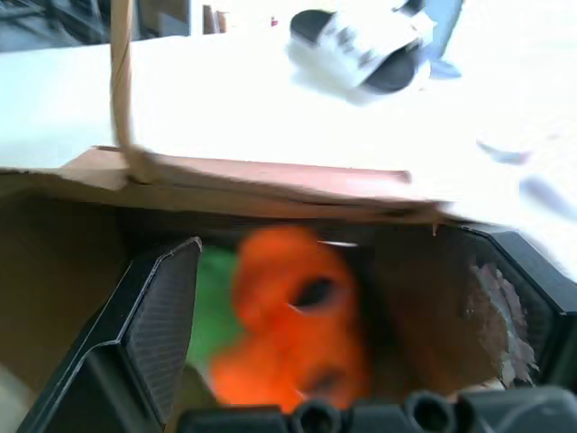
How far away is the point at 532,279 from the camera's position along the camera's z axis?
2.52 inches

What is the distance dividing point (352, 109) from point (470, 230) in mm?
349

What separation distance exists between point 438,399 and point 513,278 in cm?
3.0

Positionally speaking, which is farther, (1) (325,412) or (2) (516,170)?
(2) (516,170)

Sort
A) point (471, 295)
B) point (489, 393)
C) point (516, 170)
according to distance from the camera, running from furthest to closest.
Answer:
point (516, 170)
point (471, 295)
point (489, 393)

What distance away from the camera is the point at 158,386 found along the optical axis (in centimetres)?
6.8

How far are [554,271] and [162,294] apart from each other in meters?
0.076

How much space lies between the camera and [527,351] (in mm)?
64

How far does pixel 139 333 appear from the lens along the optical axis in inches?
2.46

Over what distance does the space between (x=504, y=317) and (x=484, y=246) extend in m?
0.015

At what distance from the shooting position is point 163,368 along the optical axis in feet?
0.232

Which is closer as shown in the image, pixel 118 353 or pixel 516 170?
pixel 118 353

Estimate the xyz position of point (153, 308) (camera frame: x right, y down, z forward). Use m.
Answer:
(-0.025, 0.018, 0.068)

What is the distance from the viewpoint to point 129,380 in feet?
0.202

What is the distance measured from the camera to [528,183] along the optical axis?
0.337 metres

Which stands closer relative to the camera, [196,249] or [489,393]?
[489,393]

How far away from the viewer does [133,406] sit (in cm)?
6.3

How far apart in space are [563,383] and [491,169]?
0.365 meters

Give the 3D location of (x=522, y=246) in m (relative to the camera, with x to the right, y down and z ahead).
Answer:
(0.049, 0.006, 0.073)

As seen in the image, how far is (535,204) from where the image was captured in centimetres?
33.3

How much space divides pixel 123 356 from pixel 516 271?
0.073 m

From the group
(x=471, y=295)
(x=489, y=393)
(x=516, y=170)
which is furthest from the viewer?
(x=516, y=170)

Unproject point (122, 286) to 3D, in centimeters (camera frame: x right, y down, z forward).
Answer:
(-3.2, 1.4, 7.0)
